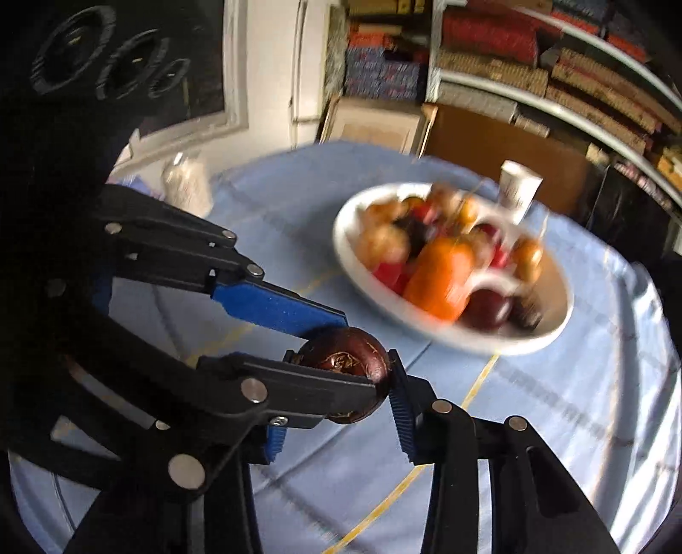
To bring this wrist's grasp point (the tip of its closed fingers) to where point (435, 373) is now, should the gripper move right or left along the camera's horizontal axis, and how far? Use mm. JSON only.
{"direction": "right", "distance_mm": 65}

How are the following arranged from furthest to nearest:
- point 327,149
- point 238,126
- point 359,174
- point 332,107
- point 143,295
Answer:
point 332,107, point 238,126, point 327,149, point 359,174, point 143,295

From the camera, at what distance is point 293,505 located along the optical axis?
10.8cm

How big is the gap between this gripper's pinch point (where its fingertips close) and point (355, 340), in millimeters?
31

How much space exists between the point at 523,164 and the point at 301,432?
1272mm

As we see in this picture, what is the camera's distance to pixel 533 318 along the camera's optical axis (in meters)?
0.176

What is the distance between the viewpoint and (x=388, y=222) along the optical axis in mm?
247

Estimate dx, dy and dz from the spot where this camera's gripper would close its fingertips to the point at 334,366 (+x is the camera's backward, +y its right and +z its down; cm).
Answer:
(2.9, -0.4, -0.7)

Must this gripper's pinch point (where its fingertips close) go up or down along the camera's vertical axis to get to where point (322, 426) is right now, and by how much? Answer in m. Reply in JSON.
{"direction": "down", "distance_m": 0.047}

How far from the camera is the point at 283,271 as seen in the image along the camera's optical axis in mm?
245

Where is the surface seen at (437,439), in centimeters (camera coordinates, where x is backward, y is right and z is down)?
(-7.2, 3.1, 4.9)

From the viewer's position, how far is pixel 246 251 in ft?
0.878

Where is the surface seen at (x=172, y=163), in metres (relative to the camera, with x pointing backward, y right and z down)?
(-0.261, -0.223, -0.167)

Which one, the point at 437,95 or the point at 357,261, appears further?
the point at 437,95

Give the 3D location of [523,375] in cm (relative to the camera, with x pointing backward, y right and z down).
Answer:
(-16.9, 14.7, 6.9)

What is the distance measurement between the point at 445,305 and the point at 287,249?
0.565 feet

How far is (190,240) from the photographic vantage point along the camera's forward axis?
0.303ft

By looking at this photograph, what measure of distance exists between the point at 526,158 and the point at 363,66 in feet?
3.521

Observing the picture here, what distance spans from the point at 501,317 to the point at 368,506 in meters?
0.156

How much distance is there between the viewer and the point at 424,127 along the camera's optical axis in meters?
1.047

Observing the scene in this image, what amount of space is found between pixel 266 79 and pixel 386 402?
1.517 meters

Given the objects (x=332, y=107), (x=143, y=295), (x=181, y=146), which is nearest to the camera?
(x=143, y=295)

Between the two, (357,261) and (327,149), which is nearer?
(357,261)

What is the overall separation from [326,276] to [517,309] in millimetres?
173

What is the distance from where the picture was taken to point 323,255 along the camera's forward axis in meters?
0.265

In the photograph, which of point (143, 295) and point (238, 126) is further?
point (238, 126)

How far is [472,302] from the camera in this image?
0.180 metres
